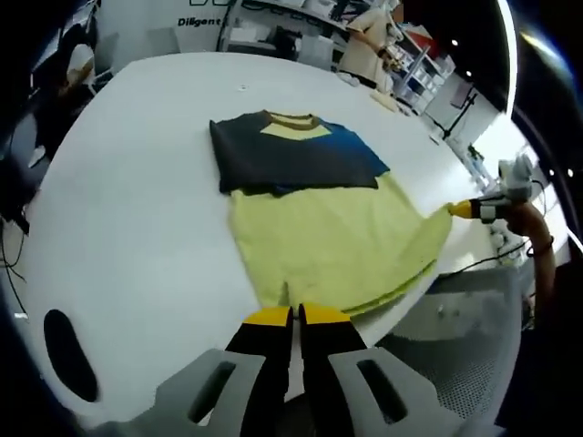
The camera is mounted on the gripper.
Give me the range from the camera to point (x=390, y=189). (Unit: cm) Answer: about 36.2 centimeters
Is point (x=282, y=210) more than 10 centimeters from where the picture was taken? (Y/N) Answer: Y
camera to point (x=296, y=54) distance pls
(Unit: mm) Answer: about 1503 millimeters
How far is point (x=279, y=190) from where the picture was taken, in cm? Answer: about 24.9 centimeters
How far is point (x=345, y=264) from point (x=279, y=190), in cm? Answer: about 12.5 centimeters
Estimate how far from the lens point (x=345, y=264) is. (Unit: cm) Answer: about 22.6 centimeters
